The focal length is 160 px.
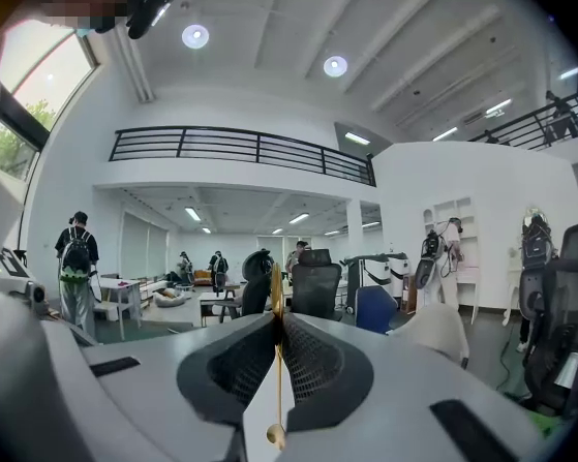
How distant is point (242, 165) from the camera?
256.3cm

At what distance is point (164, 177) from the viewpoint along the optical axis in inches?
83.33

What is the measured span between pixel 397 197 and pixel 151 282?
755.8 centimetres

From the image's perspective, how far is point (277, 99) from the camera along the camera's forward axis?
3.225 m

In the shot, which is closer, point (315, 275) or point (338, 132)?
point (315, 275)

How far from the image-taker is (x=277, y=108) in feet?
10.857

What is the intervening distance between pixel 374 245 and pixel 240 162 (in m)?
5.018

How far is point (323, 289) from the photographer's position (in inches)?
54.42

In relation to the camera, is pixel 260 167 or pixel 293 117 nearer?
pixel 260 167

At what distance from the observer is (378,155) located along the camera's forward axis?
3.583 meters

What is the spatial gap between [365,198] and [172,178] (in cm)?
390.3

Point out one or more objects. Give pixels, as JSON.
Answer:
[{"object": "thin gold spoon", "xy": [280, 389]}]

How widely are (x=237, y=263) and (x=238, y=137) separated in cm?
477.6

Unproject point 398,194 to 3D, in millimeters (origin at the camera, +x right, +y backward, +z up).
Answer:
(2384, -3005, 807)

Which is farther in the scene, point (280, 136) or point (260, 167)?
point (280, 136)

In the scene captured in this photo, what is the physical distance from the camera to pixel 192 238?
571.4cm

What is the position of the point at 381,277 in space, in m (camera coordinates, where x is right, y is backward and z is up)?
(1.484, -2.253, -0.731)

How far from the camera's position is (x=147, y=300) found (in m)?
3.158
